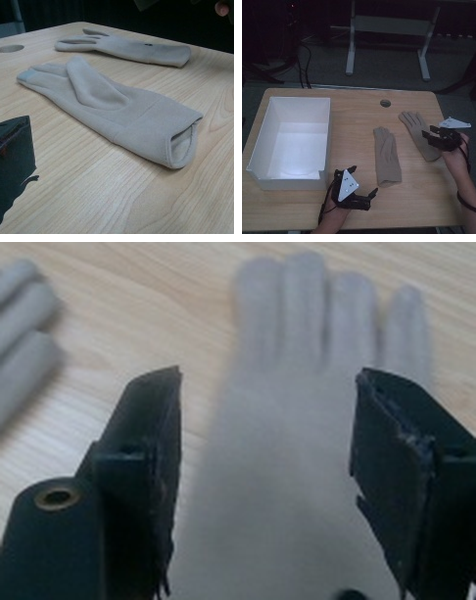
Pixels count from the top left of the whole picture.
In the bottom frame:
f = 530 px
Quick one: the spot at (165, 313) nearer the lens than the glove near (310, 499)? No
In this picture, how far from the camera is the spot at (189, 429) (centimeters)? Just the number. 20.9
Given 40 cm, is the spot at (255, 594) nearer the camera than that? Yes
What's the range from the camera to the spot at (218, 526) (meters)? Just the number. 0.174
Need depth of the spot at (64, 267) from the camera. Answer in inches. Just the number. 10.0
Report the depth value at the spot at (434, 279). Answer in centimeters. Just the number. 28.2
